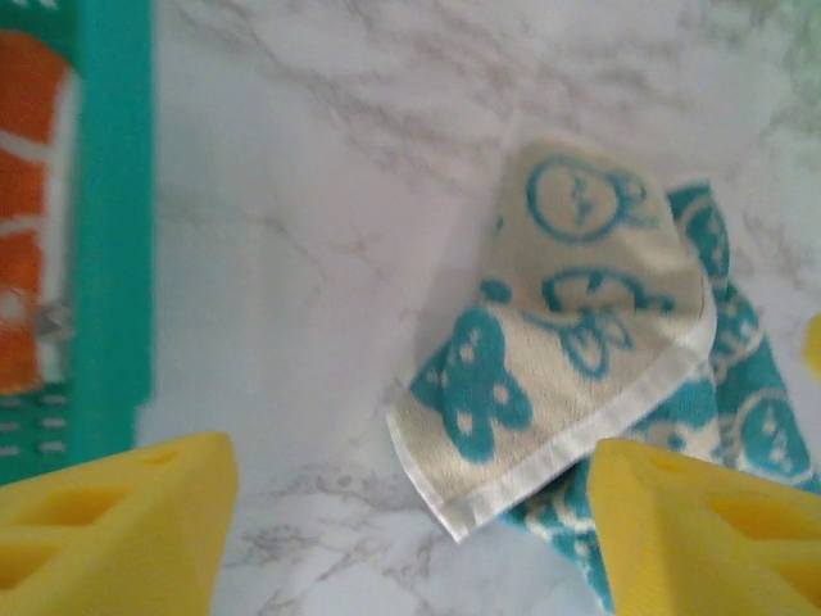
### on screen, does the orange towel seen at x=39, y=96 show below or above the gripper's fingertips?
Above

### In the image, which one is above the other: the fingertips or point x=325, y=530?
The fingertips

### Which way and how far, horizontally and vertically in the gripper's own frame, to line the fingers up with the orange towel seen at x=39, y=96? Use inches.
Left 5.6 in, up 1.9 in

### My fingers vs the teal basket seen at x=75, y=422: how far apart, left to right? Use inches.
Left 2.9 in

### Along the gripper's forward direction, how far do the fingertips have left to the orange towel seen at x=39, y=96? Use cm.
13.2 cm

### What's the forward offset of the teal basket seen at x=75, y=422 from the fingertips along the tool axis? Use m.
0.012 m

